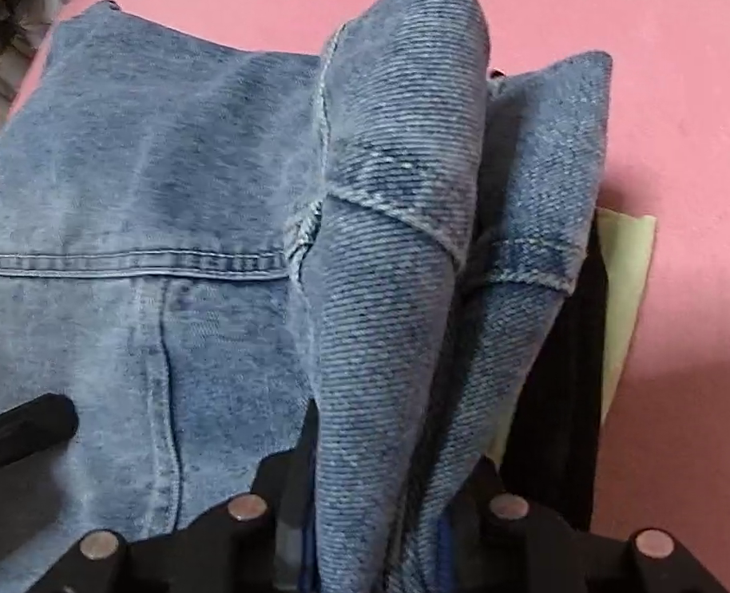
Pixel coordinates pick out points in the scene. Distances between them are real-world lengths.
est. distance point <454, 85> to point <593, 99>: 36 mm.
farther of point <680, 433> and point <560, 21>: Point <560, 21>.
point <721, 3> depth estimate: 152 mm.
closer one (point <129, 519>, point <593, 99>): Point <593, 99>.
lens-to-point <700, 58> distance: 154 mm.
